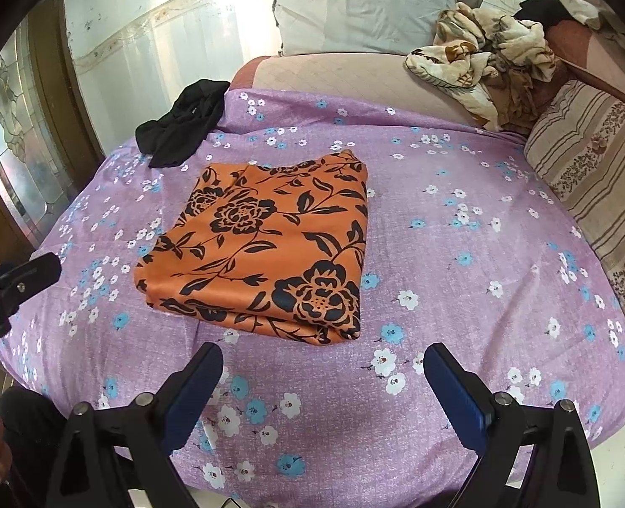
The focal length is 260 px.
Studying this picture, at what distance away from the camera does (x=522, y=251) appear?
0.277m

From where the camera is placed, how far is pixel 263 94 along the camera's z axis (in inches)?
22.30

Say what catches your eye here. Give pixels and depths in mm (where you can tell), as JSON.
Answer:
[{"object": "orange cloth", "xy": [265, 241], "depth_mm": 253}, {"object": "crumpled cream blanket", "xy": [481, 60]}, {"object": "striped cushion", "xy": [603, 174]}]

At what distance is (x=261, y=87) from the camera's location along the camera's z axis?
57.0 cm

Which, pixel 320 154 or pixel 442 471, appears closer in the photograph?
pixel 442 471

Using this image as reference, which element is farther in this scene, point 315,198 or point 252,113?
point 252,113

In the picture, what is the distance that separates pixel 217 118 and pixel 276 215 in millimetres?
521

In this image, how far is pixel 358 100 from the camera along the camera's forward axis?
544 mm

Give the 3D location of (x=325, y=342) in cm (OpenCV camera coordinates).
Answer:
(1.1, 7.6, 21.4)

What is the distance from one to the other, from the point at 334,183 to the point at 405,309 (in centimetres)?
17.2

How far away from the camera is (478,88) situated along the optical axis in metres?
0.476

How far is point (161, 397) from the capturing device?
64 mm

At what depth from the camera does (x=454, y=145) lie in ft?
1.649

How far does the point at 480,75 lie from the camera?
0.449m

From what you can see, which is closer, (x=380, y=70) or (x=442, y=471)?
(x=442, y=471)

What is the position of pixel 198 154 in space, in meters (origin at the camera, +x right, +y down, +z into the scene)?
(-0.275, -0.244, 0.555)

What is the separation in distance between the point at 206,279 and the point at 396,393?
19.2 centimetres

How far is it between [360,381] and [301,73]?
68.2cm
